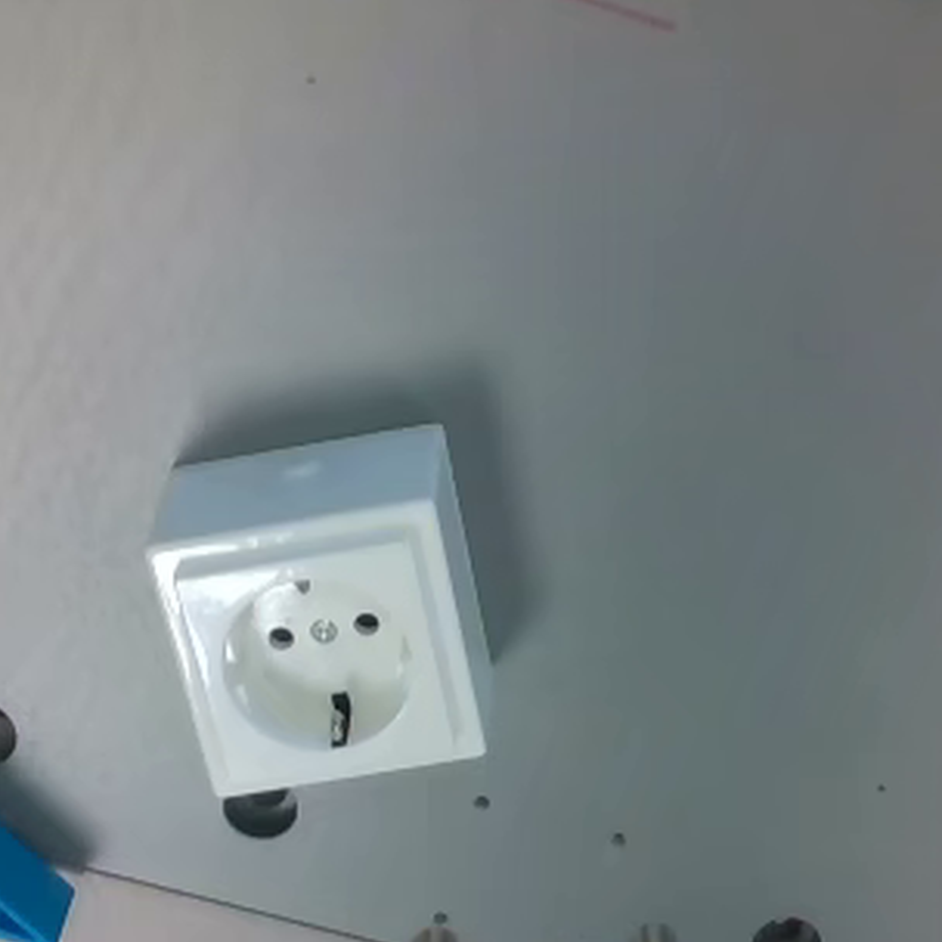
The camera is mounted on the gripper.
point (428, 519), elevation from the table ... 4.6 cm
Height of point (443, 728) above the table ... 5.0 cm
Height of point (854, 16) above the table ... 0.0 cm
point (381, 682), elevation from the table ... 3.9 cm
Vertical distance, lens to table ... 40.0 cm
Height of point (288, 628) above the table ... 3.5 cm
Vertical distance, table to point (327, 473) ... 2.2 cm
